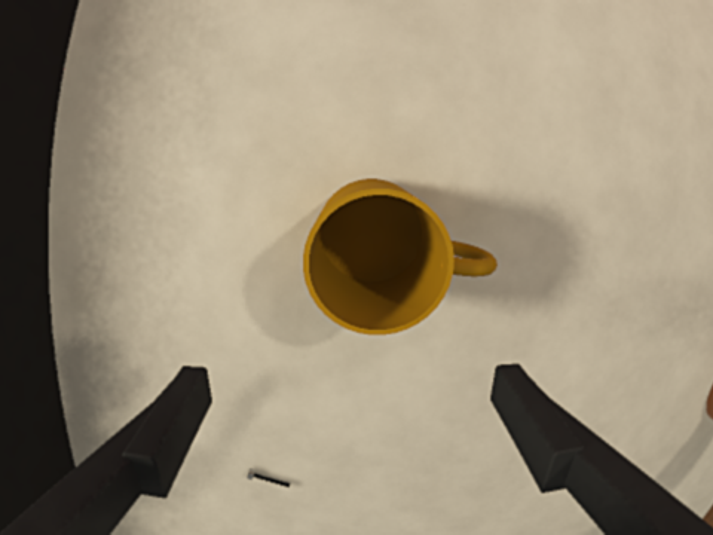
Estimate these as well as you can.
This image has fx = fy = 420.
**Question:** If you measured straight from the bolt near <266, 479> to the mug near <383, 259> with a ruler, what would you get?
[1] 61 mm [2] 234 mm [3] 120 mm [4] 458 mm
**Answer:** 2

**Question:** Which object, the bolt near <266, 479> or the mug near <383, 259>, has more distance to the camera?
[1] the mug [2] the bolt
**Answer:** 2

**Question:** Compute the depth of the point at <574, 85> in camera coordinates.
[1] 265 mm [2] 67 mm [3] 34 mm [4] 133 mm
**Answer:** 1

